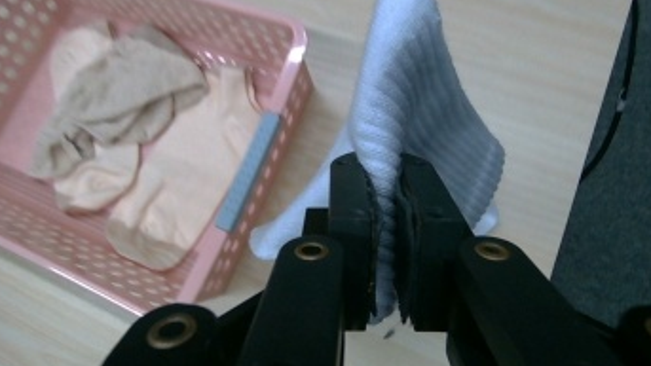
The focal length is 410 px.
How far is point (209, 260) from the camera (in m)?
0.245
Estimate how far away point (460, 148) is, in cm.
16.4
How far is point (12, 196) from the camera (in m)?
0.368
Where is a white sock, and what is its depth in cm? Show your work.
Location: (162, 215)
Edges: (132, 259), (248, 81)
Size in the image = sqrt((248 - 132)^2 + (259 - 81)^2) = 212 px
Physical size: about 17.2 cm
Distance from the camera = focal length * physical size / size in the image = 410 * 17.2 / 212 = 33.3 cm
